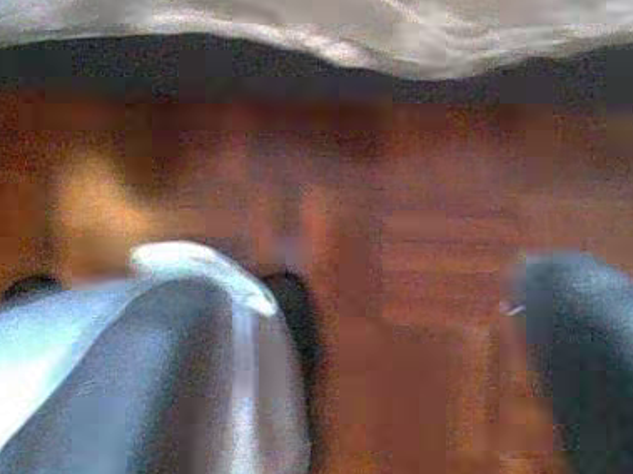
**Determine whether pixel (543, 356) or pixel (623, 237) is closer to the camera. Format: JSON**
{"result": "pixel (543, 356)"}

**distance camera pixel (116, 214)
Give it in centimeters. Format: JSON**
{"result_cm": 67.2}

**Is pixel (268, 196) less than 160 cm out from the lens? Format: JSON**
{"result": true}

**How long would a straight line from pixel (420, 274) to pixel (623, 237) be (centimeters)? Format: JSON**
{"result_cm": 21.2}

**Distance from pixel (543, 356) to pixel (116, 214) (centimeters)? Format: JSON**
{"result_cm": 62.7}

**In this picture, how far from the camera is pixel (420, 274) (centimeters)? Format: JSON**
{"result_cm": 66.5}

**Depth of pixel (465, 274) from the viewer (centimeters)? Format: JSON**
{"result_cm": 66.6}

